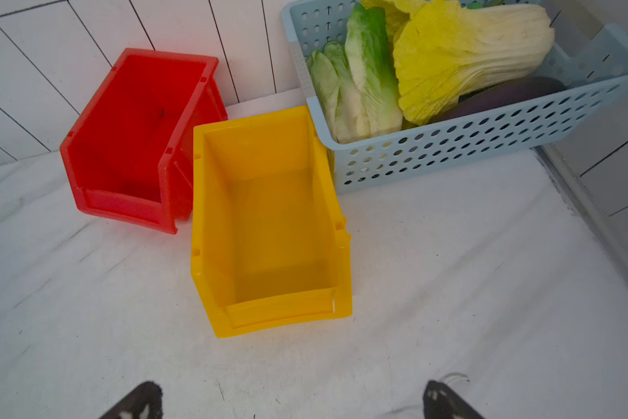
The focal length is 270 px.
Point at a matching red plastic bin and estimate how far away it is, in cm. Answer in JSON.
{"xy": [126, 147], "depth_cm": 33.7}
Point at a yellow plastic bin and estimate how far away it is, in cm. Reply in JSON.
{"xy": [269, 257], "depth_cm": 28.6}
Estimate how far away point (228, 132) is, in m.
0.264
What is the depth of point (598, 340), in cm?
23.3
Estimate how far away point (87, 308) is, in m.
0.285
